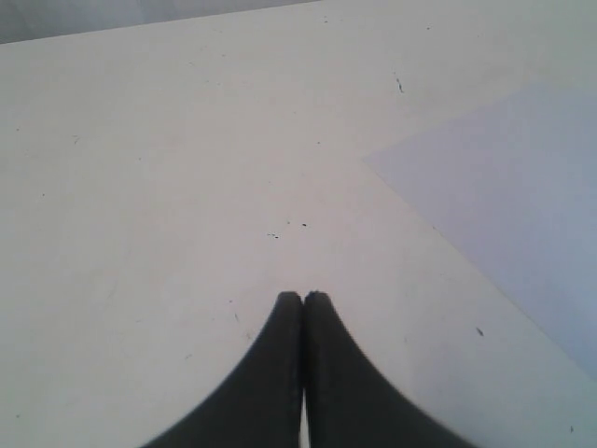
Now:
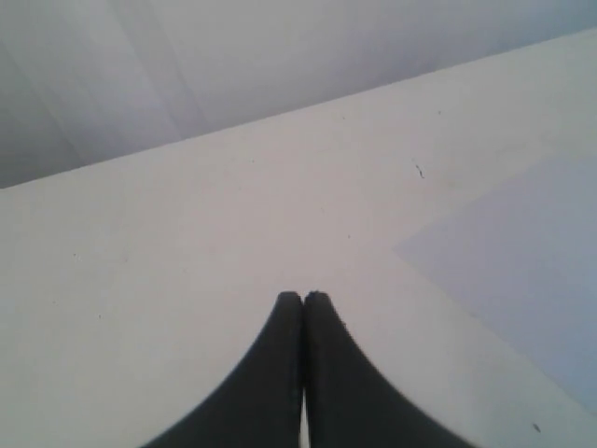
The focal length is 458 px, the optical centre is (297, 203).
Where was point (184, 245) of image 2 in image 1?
[141, 132]
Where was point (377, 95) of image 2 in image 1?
out of view
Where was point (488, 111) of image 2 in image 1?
[478, 30]
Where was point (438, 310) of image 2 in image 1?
[401, 221]
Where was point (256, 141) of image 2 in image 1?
[228, 32]
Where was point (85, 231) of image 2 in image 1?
[30, 105]
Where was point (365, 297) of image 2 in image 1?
[328, 202]
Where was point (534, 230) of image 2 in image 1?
[507, 153]
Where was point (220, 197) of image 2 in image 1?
[184, 87]
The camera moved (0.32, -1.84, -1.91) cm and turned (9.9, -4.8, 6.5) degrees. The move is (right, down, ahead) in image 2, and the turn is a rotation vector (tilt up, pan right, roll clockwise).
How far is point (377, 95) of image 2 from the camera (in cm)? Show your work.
Match in image 1: out of view, so can't triangulate
Depth by eye ~ 68.1 cm
